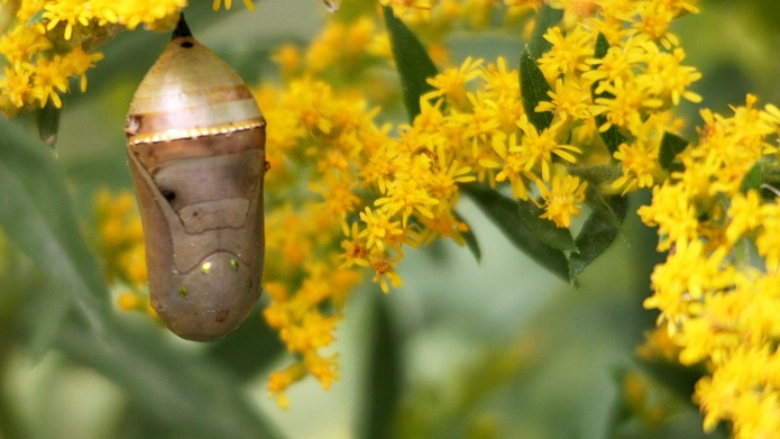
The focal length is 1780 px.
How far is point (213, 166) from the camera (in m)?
0.16
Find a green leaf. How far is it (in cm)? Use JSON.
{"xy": [189, 399], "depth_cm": 19.5}
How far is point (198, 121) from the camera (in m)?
0.15
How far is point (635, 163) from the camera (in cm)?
14.8
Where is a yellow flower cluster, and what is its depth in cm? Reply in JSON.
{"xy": [466, 99], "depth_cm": 15.8}
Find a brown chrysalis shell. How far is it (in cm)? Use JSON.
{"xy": [198, 188], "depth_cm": 15.6}
